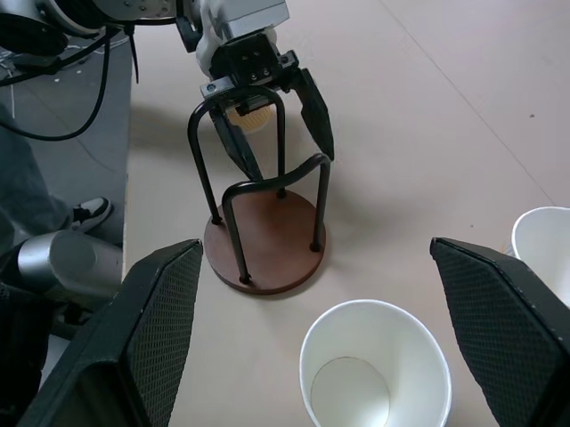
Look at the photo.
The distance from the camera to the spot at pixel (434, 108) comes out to 41 cm.
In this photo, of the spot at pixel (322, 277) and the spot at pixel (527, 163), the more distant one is the spot at pixel (527, 163).
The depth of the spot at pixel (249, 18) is 20 cm.
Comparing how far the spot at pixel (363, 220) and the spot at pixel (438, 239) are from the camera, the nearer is the spot at pixel (438, 239).
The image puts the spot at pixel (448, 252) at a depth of 9 cm.
